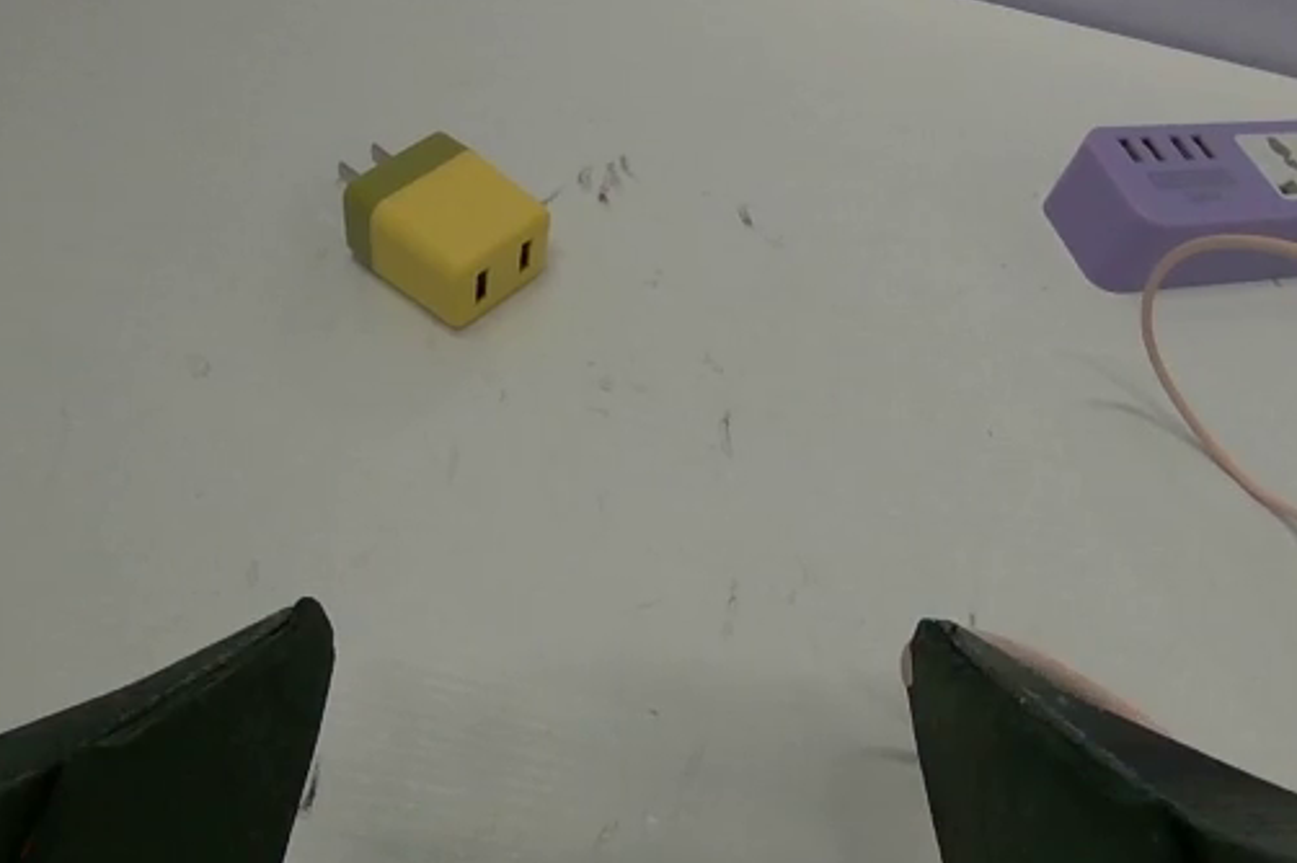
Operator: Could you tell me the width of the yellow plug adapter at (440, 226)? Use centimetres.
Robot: Maybe 5 centimetres.
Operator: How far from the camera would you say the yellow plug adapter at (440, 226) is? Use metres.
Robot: 0.28 metres, roughly.
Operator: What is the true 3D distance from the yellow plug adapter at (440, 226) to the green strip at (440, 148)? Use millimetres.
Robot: roughly 30 millimetres
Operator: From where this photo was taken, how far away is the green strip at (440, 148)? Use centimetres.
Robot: It's about 29 centimetres away.
